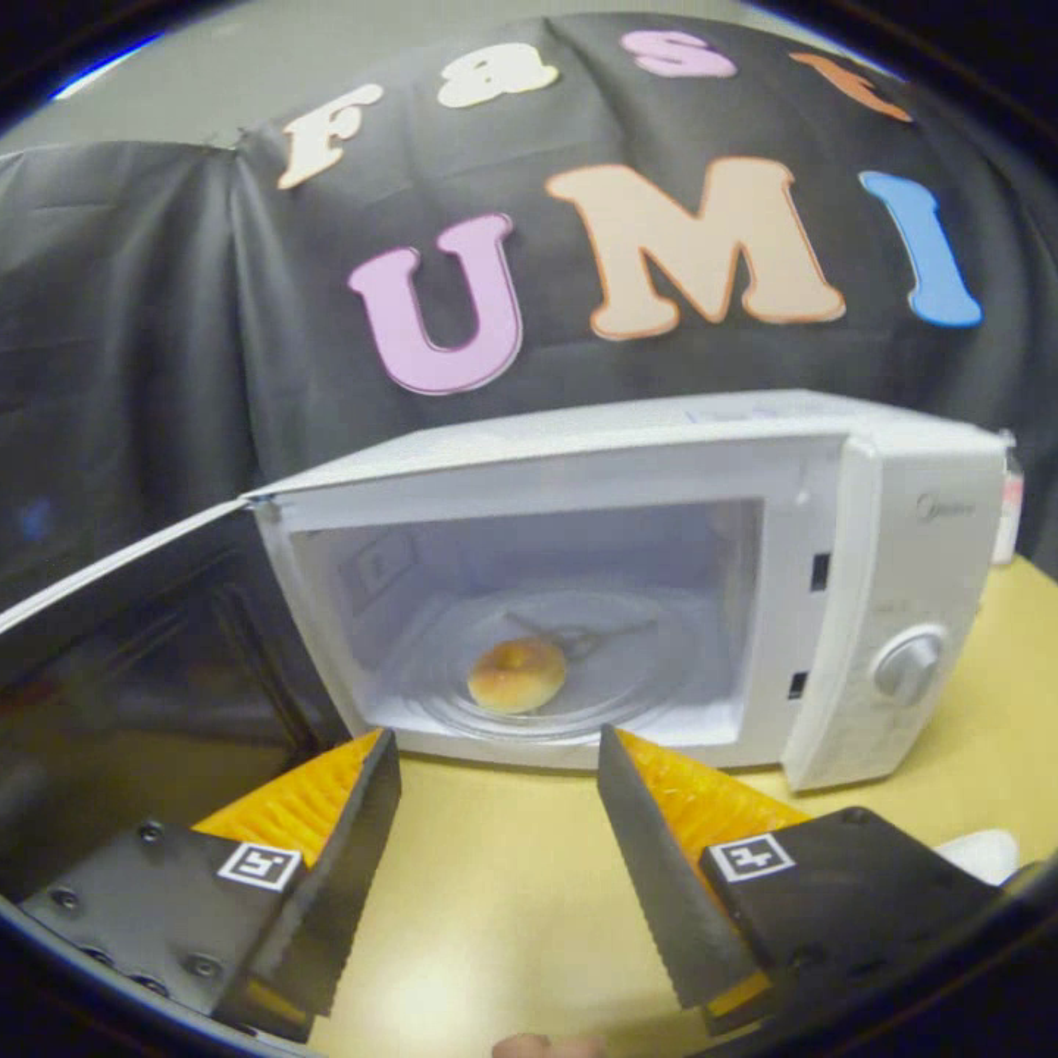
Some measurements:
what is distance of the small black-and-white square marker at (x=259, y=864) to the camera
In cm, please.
5.9 cm
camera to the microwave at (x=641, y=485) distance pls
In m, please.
0.214 m
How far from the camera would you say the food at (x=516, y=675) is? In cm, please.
33.6 cm
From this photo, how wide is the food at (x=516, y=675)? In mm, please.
73 mm
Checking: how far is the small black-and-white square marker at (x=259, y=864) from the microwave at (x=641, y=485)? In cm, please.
21.5 cm
